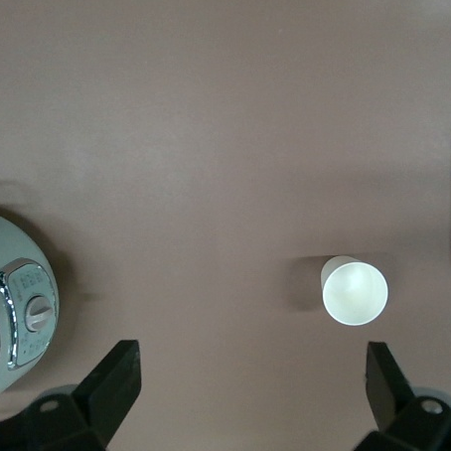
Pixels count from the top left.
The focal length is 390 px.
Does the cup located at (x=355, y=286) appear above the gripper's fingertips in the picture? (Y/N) Y
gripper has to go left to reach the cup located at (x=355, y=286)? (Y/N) N
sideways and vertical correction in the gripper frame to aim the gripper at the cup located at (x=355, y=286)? right: 4.1 in / down: 1.9 in
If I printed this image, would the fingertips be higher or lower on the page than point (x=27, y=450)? higher
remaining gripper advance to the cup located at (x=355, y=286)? 11.6 in
